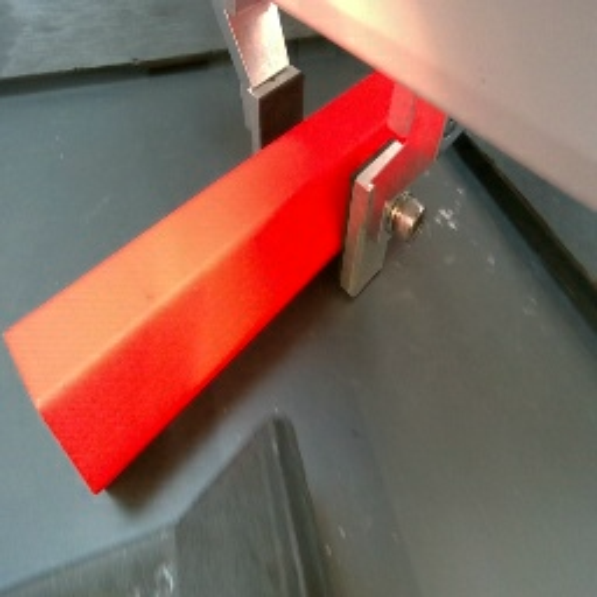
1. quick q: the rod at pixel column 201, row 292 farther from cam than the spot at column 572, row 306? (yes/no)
No.
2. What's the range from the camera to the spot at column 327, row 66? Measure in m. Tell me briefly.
0.233 meters or so.
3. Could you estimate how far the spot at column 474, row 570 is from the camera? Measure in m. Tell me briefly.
The spot at column 474, row 570 sits about 0.093 meters away.
